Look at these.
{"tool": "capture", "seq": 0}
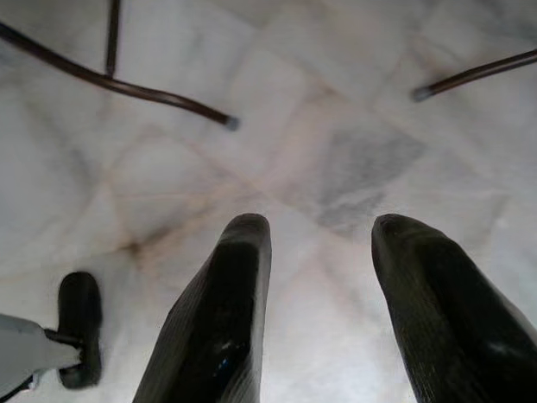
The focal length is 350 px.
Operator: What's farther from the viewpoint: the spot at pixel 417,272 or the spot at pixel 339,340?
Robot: The spot at pixel 339,340
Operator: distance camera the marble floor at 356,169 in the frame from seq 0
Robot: Approx. 67.1 cm
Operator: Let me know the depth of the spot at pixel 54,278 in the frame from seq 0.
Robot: Approx. 63.3 cm
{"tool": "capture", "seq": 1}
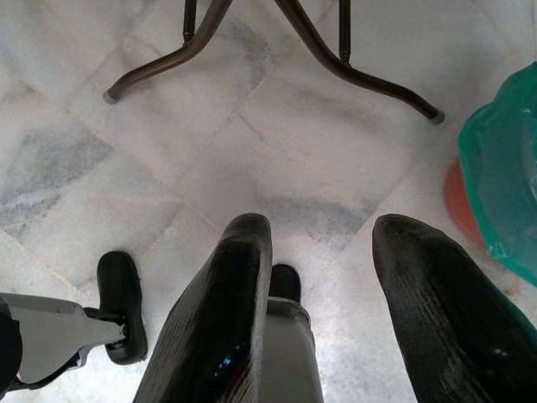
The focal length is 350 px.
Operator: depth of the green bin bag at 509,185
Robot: Approx. 39.3 cm
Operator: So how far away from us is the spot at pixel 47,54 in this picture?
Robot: Approx. 69.4 cm
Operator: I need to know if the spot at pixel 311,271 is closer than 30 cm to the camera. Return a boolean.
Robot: False
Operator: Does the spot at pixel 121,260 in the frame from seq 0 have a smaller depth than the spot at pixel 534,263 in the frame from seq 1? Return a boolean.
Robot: False
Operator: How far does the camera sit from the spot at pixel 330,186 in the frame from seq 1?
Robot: Approx. 63.9 cm
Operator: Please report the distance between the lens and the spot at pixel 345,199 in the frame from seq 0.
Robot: Approx. 65.6 cm
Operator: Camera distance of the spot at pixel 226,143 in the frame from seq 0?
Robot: Approx. 68.4 cm
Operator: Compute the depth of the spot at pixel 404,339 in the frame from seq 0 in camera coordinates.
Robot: Approx. 7.6 cm
